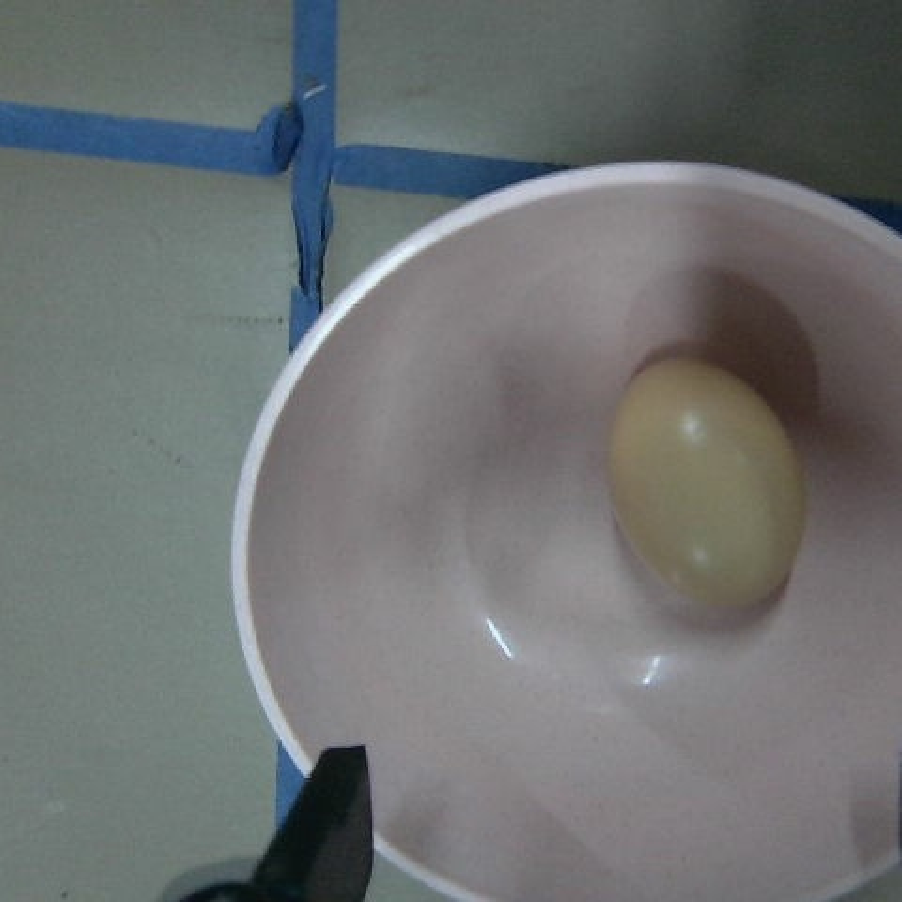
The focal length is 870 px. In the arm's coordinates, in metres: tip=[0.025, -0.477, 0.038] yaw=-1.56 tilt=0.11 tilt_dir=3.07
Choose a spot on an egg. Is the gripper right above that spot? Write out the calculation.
Egg: pixel (709, 493)
Going straight down, the gripper lands at: (618, 667)
Error right in the image ≈ 0.018 m
Error up in the image ≈ 0.047 m
Image right, in the arm's axes = (cos(yaw), sin(yaw)) = (cos(-1.56), sin(-1.56)) = (0.011, -1.000)
Image up, in the arm's axes = (-sin(yaw), cos(yaw)) = (1.000, 0.011)
Move = error right × image right + error up × image up = 0.018 × (0.011, -1.000) + 0.047 × (1.000, 0.011) = (0.047, -0.017) m
New position = tip + move = (0.025, -0.477) + (0.047, -0.017) = (0.072, -0.494) m
Distance to move = √(0.047² + (-0.017)²) = 0.050 m
Lined up (within 0.02 m)? 0.050 ≥ 0.02, so no
